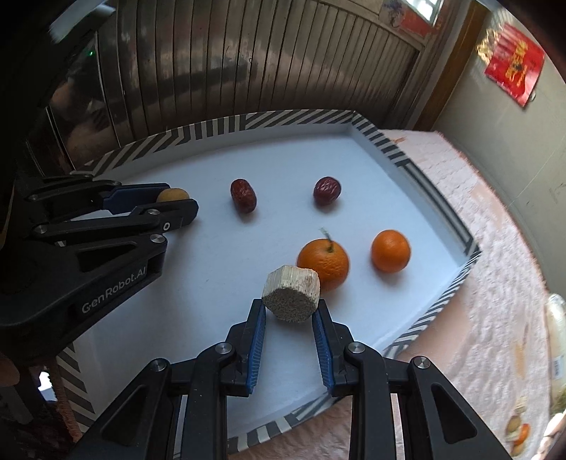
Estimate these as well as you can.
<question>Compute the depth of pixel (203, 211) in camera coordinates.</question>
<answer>around 15.6 centimeters</answer>
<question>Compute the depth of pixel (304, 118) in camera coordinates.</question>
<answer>around 20.7 centimeters</answer>
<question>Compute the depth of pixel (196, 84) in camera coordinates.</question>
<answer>around 20.3 centimeters</answer>
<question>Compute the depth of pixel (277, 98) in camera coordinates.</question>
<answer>around 29.0 centimeters</answer>
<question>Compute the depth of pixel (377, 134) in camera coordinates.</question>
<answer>around 21.3 centimeters</answer>
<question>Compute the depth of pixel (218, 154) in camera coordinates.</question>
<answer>around 18.9 centimeters</answer>
